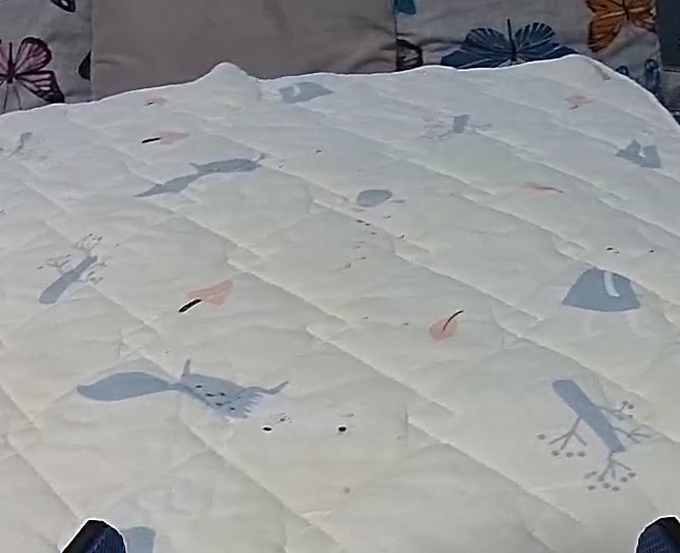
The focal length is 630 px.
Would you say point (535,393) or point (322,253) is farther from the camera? Point (322,253).
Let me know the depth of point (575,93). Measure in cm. 55.4 cm.
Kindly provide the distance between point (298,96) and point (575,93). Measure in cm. 25.8 cm.
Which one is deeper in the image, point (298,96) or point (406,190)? Point (298,96).
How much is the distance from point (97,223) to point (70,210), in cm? 3.4 cm.
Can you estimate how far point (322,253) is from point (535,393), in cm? 15.0 cm.
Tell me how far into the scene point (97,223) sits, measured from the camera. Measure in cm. 40.8 cm.
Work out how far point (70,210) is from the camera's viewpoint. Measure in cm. 42.4 cm.
